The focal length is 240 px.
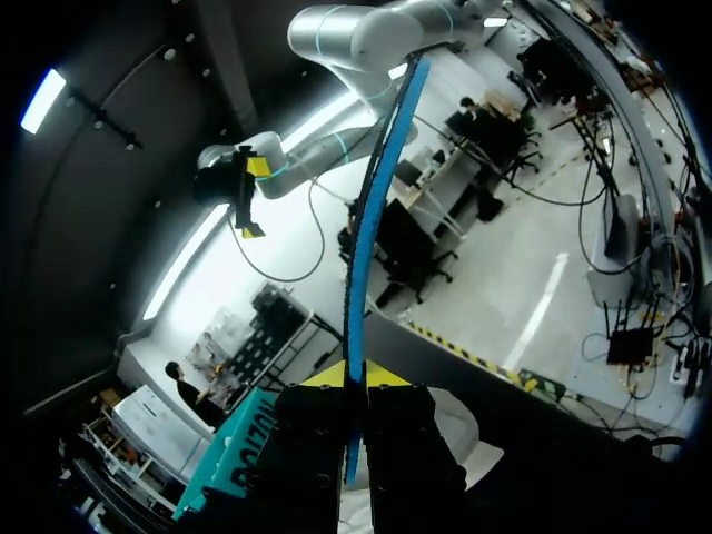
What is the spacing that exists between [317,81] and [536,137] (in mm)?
3367

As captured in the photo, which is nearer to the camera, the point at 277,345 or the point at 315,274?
the point at 277,345

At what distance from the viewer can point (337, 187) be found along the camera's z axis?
314.3 cm

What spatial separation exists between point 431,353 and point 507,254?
167.1cm

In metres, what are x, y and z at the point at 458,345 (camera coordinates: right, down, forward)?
(0.684, 0.485, 1.419)

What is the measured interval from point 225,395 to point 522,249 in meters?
3.832

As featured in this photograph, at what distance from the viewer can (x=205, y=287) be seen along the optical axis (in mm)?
2834

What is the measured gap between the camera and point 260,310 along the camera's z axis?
2.557 metres

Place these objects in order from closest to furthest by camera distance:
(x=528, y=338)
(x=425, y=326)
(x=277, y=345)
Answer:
(x=528, y=338)
(x=425, y=326)
(x=277, y=345)

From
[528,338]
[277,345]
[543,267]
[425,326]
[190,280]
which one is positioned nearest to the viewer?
[528,338]

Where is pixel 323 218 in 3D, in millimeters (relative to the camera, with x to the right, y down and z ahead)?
(-450, -728, 3069)

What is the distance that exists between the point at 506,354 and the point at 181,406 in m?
4.219

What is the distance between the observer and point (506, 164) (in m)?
2.569

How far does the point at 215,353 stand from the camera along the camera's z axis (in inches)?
109.99

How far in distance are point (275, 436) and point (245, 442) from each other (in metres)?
0.445

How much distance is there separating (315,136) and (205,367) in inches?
152.96

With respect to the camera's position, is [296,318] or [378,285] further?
[378,285]

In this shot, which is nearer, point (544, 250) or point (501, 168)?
point (544, 250)

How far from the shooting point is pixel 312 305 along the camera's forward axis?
2975 millimetres

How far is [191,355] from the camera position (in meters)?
2.766

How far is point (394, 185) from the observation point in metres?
3.226

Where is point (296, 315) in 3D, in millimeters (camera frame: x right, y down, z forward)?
(-682, 480, 2572)

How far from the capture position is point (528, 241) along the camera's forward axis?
4.732ft
